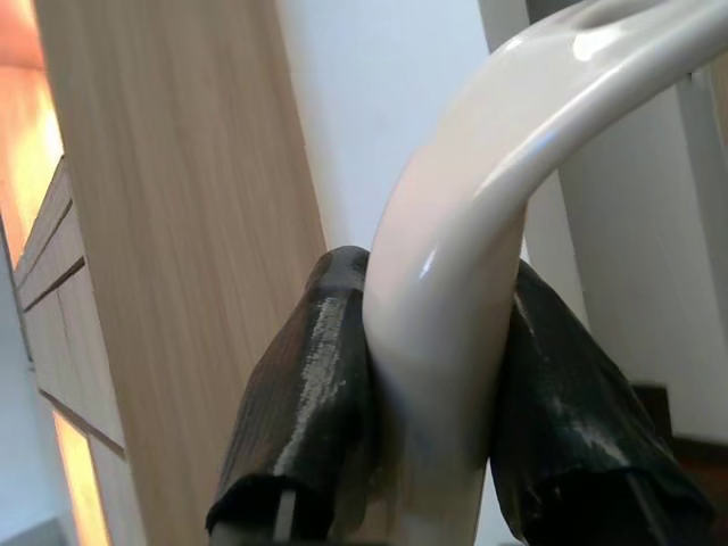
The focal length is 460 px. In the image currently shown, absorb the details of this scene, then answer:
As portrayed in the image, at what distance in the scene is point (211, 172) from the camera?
907 millimetres

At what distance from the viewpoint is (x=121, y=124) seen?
0.860 metres

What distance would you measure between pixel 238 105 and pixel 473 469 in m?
1.012

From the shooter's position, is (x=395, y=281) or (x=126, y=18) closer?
(x=395, y=281)

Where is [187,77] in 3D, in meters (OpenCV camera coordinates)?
(-0.359, -0.379, 0.924)

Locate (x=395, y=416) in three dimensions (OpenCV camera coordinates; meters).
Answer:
(0.004, 0.021, 0.064)

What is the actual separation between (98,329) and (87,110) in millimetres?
397

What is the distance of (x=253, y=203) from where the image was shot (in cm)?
90.7

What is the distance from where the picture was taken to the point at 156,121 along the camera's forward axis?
881mm

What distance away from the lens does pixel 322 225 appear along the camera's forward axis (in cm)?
102.6

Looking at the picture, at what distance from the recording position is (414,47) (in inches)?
31.48

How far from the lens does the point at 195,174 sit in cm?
89.0

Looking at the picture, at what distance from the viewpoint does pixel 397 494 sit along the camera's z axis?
0.069m

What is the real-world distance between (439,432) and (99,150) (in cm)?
94.8

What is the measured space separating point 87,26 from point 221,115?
0.892 feet

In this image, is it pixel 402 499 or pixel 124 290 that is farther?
pixel 124 290

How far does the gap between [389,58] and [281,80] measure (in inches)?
12.10

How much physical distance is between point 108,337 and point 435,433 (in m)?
0.853

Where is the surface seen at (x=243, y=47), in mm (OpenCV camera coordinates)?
(-266, -479, 1006)

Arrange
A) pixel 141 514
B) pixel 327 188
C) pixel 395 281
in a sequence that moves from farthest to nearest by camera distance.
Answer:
pixel 327 188
pixel 141 514
pixel 395 281

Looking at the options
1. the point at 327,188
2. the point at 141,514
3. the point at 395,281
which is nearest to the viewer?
the point at 395,281

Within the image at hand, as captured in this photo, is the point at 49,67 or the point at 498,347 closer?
the point at 498,347

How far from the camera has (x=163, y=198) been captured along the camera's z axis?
33.76 inches
